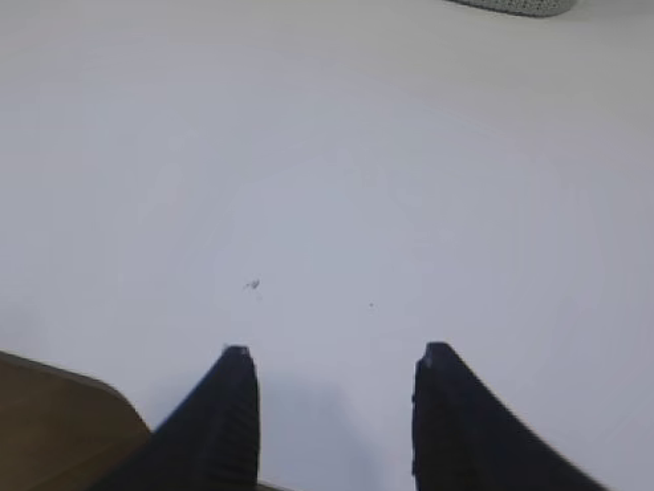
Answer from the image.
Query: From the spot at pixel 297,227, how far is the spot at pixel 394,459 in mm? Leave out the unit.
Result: 140
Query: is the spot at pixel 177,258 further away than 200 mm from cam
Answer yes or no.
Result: Yes
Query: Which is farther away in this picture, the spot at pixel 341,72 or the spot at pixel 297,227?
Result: spot at pixel 341,72
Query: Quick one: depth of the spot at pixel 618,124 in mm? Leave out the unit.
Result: 424
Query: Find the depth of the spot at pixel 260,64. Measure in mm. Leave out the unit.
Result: 451
